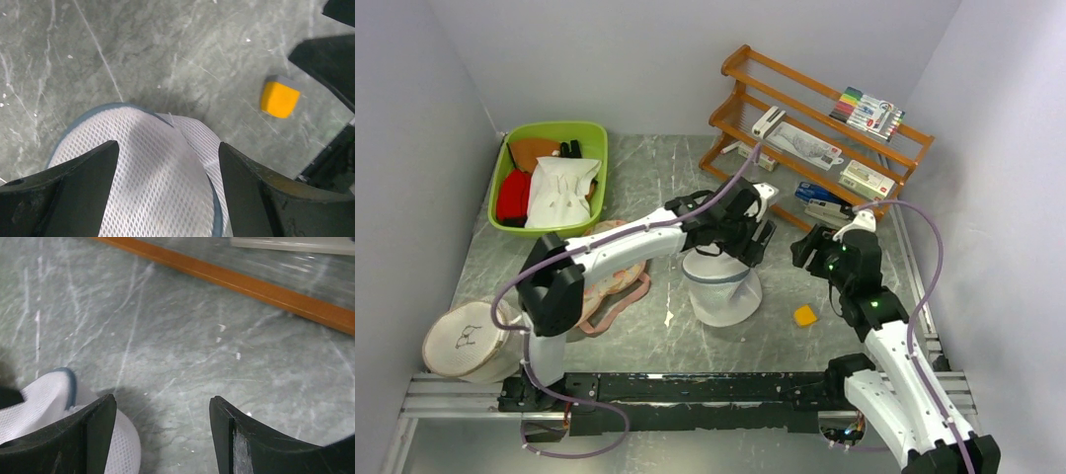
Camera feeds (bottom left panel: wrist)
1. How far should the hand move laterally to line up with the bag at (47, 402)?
Best guess: 12.6 centimeters to the left.
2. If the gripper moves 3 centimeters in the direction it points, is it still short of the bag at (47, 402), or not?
Yep.
